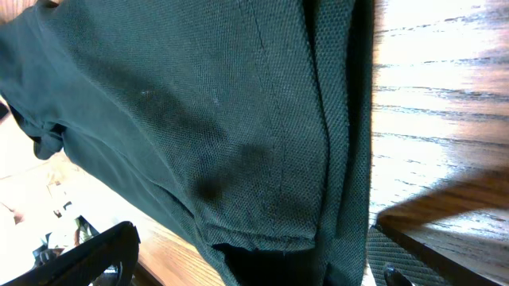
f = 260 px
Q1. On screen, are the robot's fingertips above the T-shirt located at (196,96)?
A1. no

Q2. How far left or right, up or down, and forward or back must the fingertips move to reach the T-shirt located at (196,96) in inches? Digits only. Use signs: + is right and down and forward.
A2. -0.9, -1.7, 1.4

